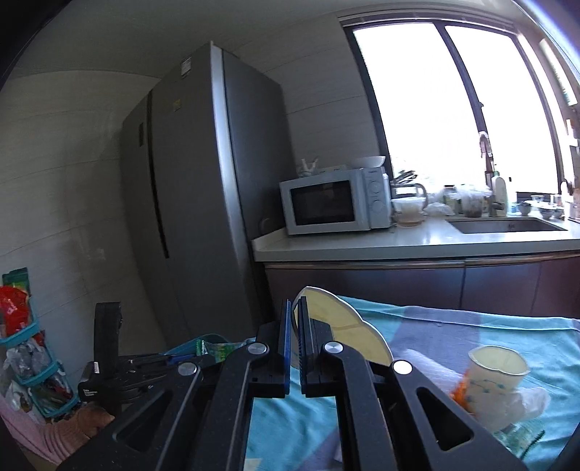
> Taking point (135, 372) as the reference, how far behind it is the fridge at pixel (203, 188) in depth (mm)? Roughly is fine. Just the number. Answer "can't see it" if you can't see it.
647
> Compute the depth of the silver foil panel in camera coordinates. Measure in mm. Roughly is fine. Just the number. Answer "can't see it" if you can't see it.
can't see it
> Which object lies further away from the lens, point (291, 298) or point (113, 262)?
point (113, 262)
> How far is point (439, 134) from me, looking through this camera (mm)? Roughly is fine. Just the number.
951
